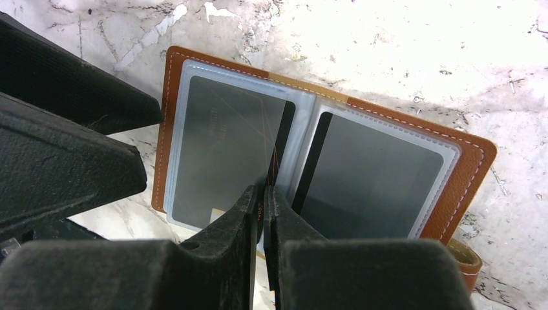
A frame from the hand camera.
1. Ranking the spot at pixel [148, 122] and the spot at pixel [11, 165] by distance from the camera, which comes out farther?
spot at pixel [148, 122]
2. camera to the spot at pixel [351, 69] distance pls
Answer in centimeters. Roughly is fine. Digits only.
13
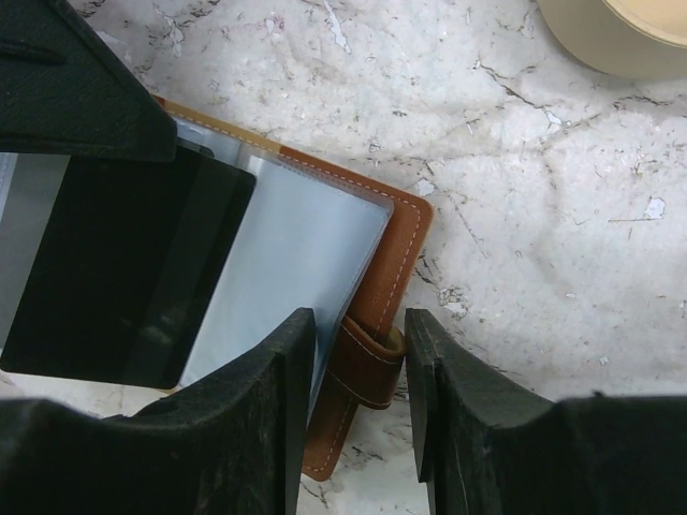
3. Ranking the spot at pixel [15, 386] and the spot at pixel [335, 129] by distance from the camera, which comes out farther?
spot at pixel [15, 386]
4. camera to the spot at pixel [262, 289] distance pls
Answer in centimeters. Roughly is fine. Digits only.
16
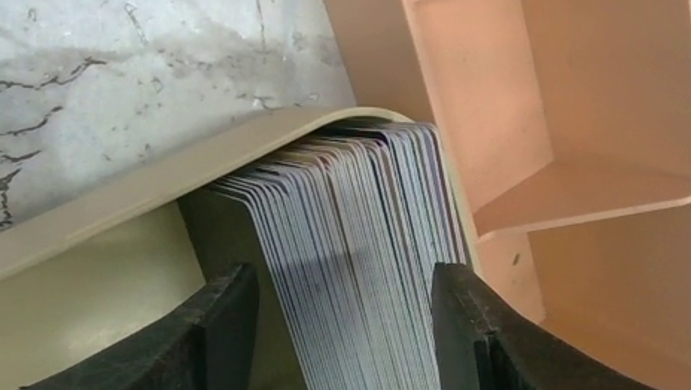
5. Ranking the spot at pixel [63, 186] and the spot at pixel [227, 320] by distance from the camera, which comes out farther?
spot at pixel [63, 186]
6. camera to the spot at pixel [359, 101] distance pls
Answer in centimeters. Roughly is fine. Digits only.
22
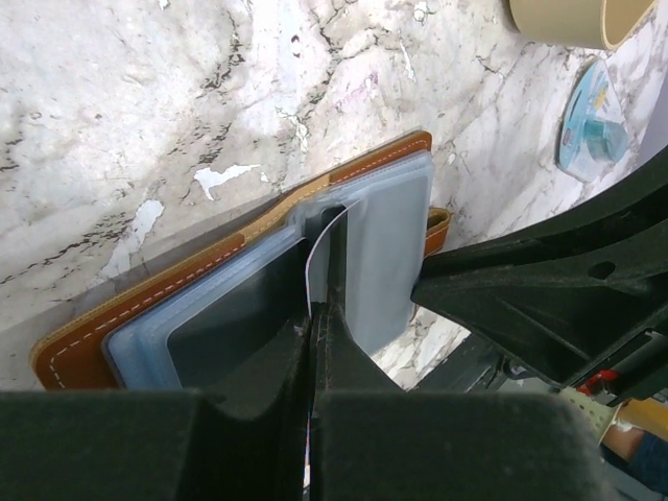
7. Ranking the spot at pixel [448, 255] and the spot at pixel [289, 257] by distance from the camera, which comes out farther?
spot at pixel [448, 255]
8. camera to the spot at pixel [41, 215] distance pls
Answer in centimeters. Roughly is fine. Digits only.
10
